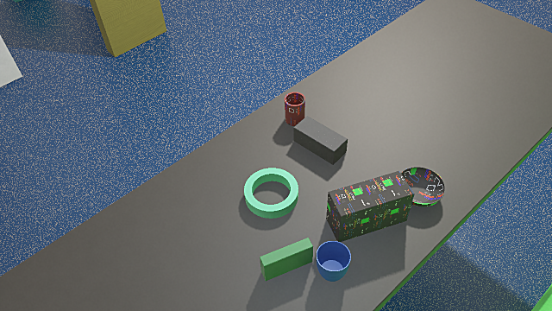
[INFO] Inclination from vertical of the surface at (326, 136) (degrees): 90°
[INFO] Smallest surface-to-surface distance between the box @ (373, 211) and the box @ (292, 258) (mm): 59 mm
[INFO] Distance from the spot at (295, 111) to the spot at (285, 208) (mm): 239 mm
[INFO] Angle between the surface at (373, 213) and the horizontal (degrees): 90°
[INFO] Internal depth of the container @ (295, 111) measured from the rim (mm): 59 mm
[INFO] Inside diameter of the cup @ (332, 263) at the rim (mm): 55 mm
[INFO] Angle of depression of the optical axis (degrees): 49°
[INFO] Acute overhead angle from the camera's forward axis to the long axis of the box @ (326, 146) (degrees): 46°
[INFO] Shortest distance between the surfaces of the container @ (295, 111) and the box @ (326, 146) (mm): 19 mm
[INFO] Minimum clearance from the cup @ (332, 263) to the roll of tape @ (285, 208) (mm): 116 mm
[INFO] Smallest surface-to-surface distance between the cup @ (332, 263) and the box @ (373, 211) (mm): 29 mm
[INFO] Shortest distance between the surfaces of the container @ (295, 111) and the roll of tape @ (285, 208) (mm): 146 mm
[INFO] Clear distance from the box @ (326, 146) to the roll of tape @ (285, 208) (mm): 89 mm
